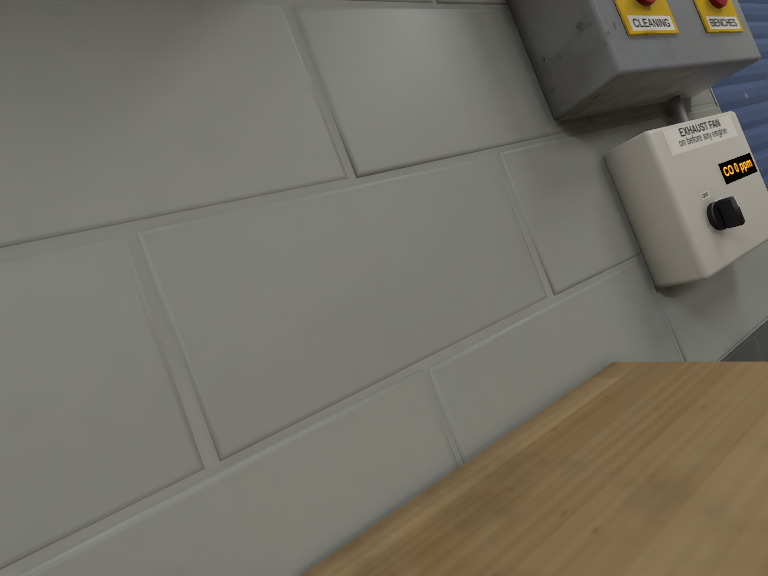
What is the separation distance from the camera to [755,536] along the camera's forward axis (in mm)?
186

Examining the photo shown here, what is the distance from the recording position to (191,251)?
0.307 metres

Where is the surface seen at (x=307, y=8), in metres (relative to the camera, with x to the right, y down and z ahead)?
(-0.081, -0.294, 0.393)

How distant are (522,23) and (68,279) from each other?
59.7 centimetres

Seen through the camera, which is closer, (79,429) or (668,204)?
(79,429)

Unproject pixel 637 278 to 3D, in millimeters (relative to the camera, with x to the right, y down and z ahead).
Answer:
(362, -14, 533)

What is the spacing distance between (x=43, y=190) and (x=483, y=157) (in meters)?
0.424

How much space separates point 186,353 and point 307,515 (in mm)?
164

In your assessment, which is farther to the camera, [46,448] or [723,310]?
[723,310]

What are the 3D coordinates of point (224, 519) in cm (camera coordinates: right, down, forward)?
(-12.0, 17.5, 28.2)

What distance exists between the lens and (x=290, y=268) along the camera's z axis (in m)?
0.337

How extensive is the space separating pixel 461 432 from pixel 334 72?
394mm

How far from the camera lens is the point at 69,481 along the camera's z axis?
0.252 metres

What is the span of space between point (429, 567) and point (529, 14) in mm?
623

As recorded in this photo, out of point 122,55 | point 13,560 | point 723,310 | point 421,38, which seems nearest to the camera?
point 13,560

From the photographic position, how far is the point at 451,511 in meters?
0.296

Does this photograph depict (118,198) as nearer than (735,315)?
Yes

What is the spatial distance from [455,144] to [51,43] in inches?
14.83

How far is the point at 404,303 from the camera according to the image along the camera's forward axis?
1.237 ft

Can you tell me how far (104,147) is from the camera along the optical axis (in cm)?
29.5

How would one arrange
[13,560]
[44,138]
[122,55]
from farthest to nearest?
[122,55]
[44,138]
[13,560]

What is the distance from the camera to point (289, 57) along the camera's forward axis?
0.375 meters

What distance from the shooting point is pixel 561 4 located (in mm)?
458
